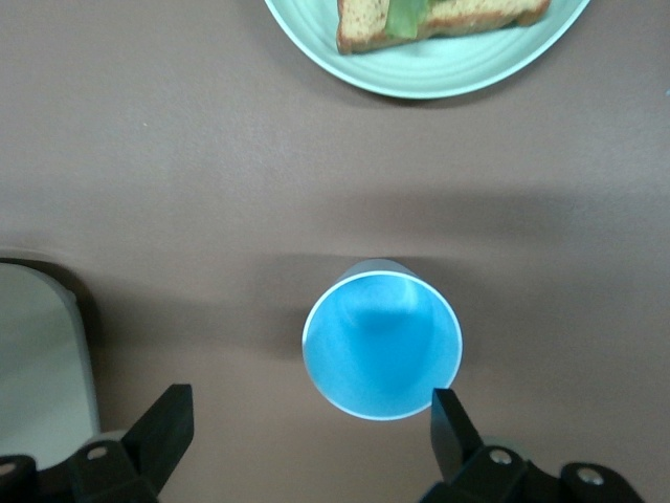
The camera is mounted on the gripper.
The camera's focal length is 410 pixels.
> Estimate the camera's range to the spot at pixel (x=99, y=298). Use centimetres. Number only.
28.9
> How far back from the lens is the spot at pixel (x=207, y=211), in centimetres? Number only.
27.2
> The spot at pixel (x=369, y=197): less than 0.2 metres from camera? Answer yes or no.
No
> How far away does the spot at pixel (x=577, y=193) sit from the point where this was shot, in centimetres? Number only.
25.4
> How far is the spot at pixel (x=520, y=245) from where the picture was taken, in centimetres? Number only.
26.2
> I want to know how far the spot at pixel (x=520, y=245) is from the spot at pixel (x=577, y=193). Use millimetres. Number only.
47
